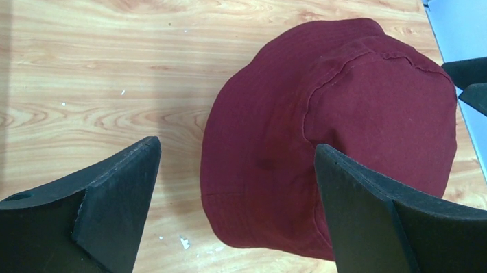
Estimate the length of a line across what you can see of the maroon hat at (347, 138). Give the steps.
Actual span ≈ 20.2 cm
Endpoints: (208, 120), (454, 153)
Span in the image = sqrt((454 - 208)^2 + (153 - 120)^2) = 248 px
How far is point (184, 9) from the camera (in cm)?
42.5
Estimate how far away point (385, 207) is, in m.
0.078
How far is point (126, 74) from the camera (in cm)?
36.4
